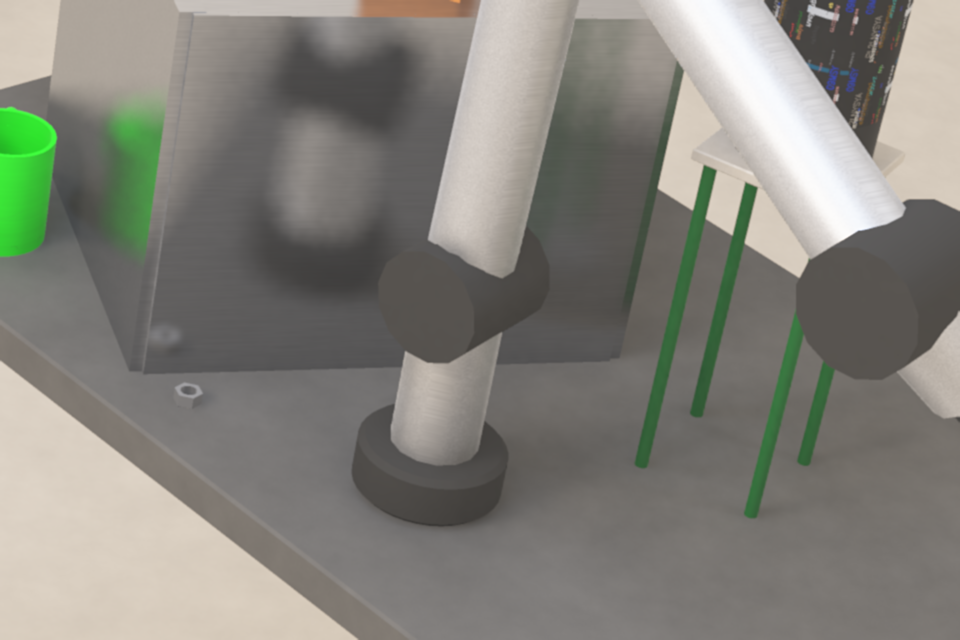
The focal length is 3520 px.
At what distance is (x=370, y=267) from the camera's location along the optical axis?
229.2 cm

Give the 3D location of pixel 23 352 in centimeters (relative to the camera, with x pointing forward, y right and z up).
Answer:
(229.9, -29.8, -2.1)

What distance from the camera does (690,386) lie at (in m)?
2.386

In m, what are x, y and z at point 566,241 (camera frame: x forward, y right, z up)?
(2.329, 0.057, 0.052)

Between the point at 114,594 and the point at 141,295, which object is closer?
the point at 141,295

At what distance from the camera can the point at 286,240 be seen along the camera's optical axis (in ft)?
7.417

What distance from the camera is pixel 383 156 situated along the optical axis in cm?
224.8

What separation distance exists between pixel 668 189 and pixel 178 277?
2099 millimetres

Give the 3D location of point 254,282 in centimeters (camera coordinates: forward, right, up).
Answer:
(227.1, -14.5, 2.4)

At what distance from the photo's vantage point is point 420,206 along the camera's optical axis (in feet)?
7.473

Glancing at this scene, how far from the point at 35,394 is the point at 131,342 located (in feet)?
4.705

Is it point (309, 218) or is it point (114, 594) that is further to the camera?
point (114, 594)

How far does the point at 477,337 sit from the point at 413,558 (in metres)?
0.148

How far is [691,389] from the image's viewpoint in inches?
93.82

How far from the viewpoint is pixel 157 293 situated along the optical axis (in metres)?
2.253

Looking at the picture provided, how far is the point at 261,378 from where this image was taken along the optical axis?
2.304 m

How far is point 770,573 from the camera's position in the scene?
221.3 cm

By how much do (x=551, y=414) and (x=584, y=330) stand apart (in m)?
0.077

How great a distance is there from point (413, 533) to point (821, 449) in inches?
12.50

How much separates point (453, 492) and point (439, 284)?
5.69 inches

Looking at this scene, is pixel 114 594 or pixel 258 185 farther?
pixel 114 594
